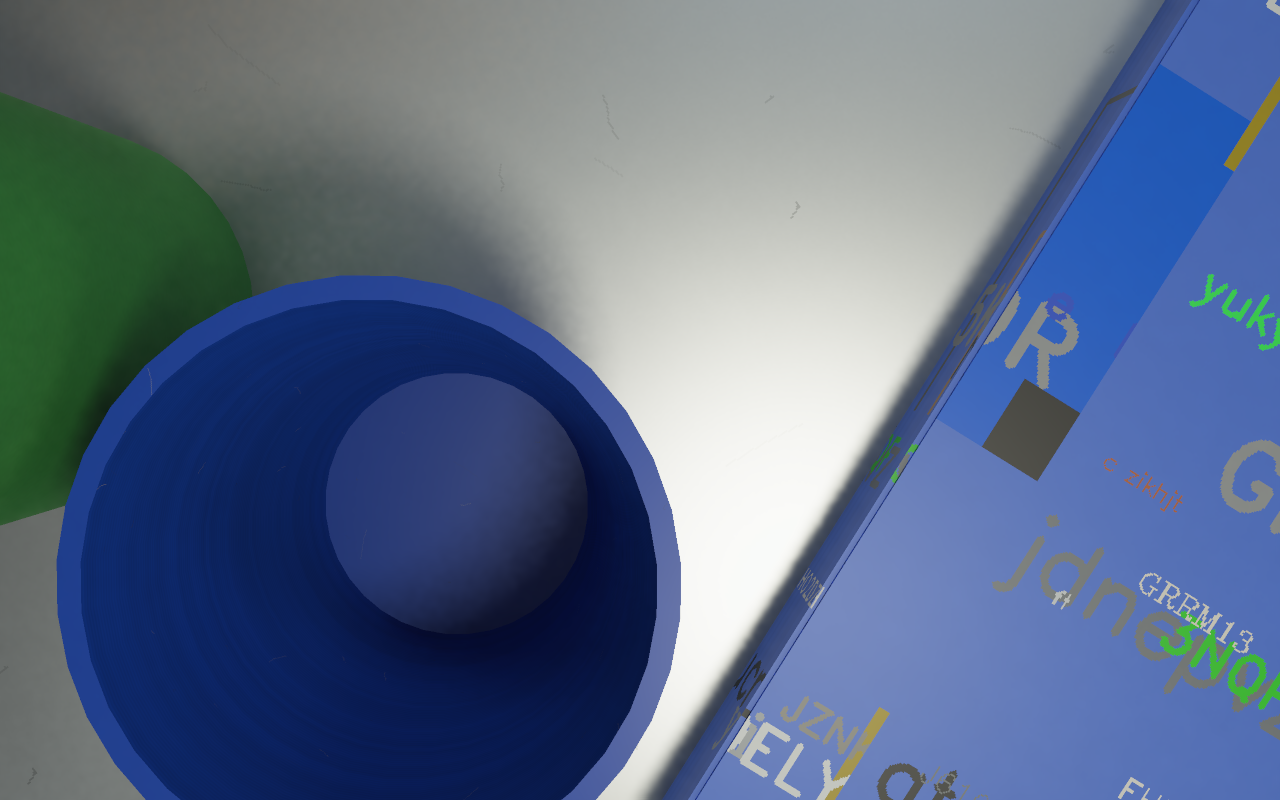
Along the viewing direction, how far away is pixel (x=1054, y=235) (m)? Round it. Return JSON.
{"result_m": 0.23}

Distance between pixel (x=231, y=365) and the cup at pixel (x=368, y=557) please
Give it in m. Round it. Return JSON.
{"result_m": 0.08}

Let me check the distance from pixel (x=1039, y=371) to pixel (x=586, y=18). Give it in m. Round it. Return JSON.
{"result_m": 0.10}

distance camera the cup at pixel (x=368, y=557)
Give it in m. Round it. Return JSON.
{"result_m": 0.25}

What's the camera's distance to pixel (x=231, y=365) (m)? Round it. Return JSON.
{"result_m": 0.18}

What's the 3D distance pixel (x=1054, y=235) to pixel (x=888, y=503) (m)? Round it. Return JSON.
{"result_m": 0.05}

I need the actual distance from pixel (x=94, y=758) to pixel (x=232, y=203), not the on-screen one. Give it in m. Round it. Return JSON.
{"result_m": 0.11}

